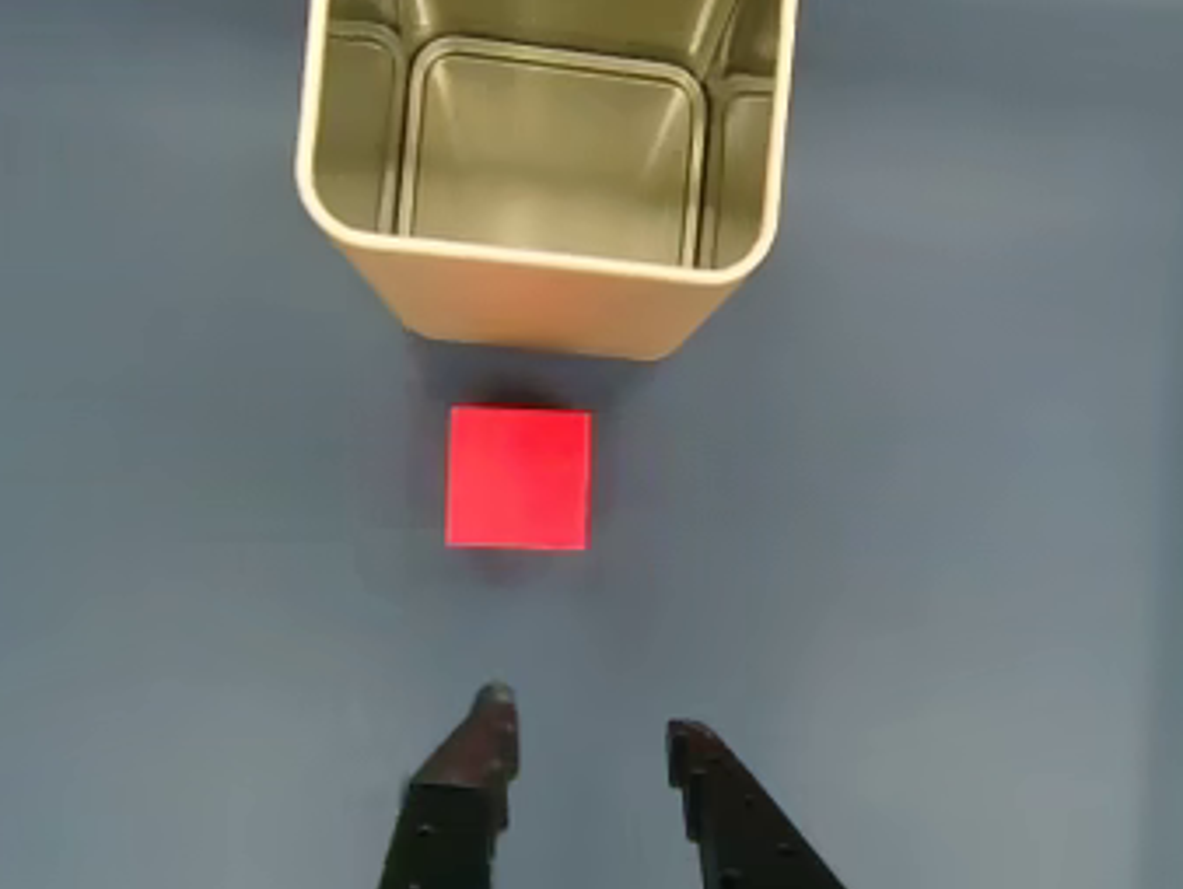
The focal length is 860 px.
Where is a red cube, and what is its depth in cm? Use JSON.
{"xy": [519, 477], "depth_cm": 19.7}
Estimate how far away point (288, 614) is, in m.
0.213
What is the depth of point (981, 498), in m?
0.227
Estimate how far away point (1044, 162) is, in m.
0.226
